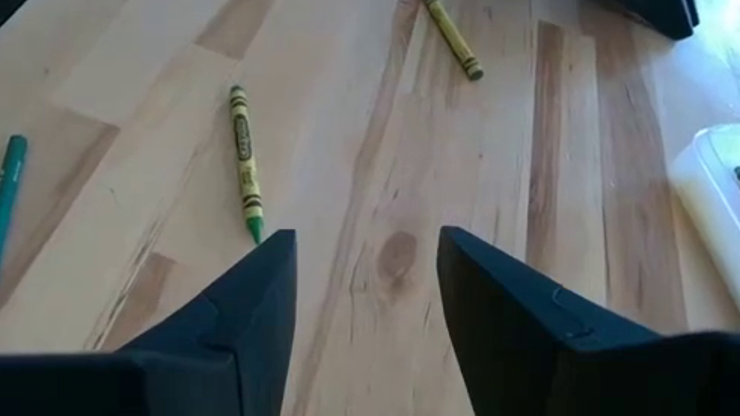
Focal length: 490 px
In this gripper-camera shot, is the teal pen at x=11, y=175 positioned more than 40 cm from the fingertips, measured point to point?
No.
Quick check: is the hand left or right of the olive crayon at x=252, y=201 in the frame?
Right.
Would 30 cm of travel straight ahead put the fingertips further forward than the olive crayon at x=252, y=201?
Yes.
